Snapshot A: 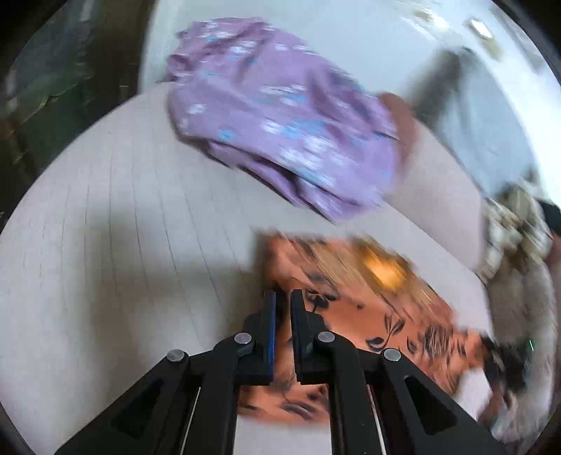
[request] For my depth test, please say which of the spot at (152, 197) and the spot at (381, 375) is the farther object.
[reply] The spot at (152, 197).
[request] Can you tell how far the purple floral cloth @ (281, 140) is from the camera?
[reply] 23.8 centimeters.
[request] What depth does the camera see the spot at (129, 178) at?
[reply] 21.5 centimeters.
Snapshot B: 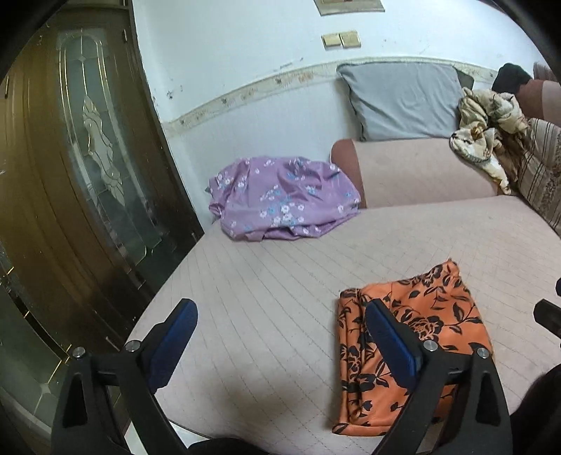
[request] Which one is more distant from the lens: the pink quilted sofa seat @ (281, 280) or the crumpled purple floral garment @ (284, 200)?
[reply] The crumpled purple floral garment.
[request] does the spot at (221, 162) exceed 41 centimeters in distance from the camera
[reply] Yes.
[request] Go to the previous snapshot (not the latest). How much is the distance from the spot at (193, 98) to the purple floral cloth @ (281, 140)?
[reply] 15.6 centimeters.
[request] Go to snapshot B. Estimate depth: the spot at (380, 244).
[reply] 45.3 centimeters.
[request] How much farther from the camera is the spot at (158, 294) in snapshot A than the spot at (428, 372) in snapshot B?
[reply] 12.5 centimeters.
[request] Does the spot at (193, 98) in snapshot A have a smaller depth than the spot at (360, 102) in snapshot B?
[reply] Yes.
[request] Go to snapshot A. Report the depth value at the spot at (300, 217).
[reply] 29.2 centimeters.
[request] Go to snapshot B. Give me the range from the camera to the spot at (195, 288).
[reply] 48.7 centimeters.
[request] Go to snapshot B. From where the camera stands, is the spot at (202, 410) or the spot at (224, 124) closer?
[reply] The spot at (202, 410).
